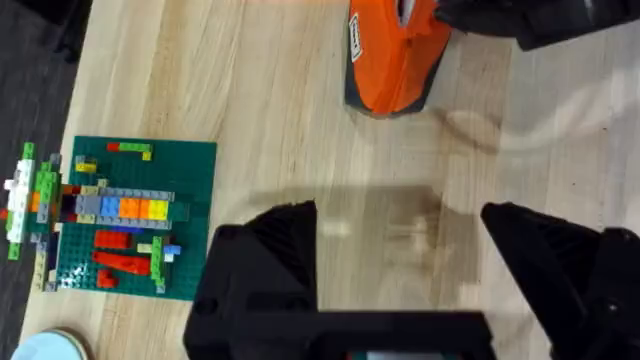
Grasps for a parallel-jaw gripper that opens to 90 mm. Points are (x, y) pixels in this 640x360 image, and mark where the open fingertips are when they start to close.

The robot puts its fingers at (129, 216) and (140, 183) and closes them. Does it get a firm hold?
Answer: No

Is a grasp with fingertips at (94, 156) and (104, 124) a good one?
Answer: No

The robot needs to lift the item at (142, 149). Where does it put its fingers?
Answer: [[128, 164], [136, 134]]

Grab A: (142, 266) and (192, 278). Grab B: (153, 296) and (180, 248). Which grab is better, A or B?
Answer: A

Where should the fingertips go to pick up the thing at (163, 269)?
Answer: [[132, 265], [210, 246]]

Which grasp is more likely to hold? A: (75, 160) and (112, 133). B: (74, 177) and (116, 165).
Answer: B

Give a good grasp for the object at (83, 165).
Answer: [[90, 183], [99, 148]]

